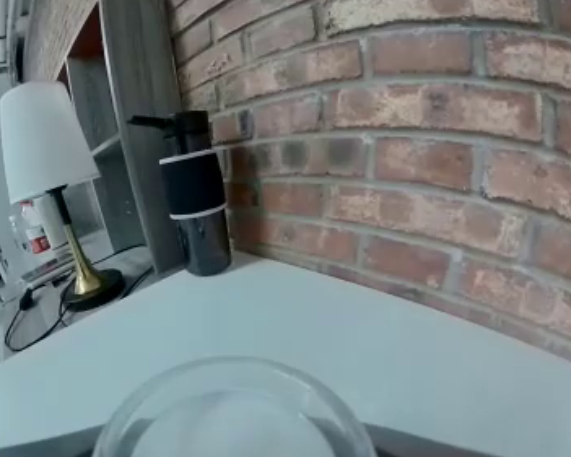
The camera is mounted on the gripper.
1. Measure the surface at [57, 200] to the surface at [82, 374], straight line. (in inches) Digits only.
11.8
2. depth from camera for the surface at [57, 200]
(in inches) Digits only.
12.3
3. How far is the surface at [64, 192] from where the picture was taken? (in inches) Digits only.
33.4
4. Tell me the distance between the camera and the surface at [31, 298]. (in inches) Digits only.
13.5
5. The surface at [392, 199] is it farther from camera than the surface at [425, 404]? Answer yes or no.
yes
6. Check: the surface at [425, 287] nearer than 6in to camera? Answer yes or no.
no
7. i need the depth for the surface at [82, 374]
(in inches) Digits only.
6.7
